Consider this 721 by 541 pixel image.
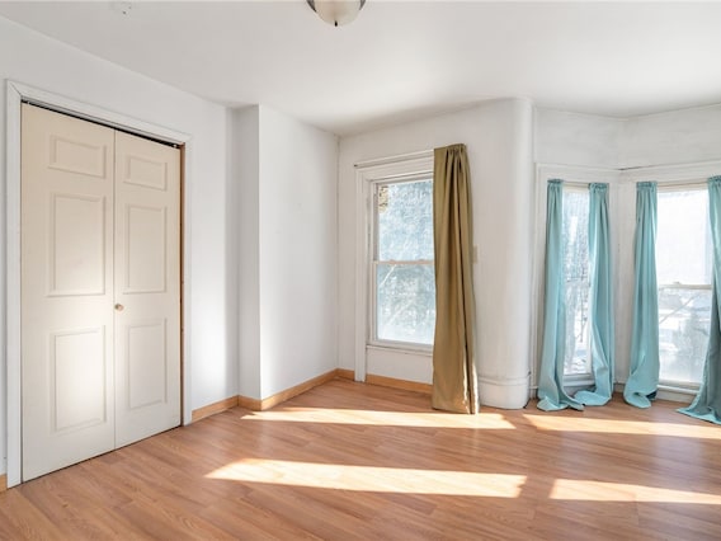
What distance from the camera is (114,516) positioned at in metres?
1.98

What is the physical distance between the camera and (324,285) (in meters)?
4.15

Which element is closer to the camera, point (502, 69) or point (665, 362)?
point (502, 69)

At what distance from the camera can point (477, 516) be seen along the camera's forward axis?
1909 mm

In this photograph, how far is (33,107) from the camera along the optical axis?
2.32 metres

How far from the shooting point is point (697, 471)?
88.8 inches

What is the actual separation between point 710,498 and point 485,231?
88.5 inches

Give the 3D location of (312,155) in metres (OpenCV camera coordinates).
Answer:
(-0.48, -1.18, 3.95)

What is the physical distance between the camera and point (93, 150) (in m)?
2.58

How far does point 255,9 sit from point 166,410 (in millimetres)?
2807

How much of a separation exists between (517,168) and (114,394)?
354cm

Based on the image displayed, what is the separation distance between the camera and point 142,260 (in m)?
2.85

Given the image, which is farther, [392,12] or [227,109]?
[227,109]

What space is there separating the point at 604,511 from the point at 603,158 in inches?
119

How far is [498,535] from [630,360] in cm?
262

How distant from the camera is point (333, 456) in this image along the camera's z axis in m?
2.55

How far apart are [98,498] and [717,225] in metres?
4.87

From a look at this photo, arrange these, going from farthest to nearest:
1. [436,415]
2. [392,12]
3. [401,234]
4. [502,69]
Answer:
[401,234] → [436,415] → [502,69] → [392,12]

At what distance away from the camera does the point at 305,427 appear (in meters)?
3.02

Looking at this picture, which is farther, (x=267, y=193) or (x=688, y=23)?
(x=267, y=193)

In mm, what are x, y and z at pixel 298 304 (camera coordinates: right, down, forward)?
(-603, 332, 3797)

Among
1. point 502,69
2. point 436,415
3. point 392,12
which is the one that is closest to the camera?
point 392,12

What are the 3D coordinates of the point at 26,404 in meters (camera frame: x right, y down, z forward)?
(-1.93, 0.78, 2.28)
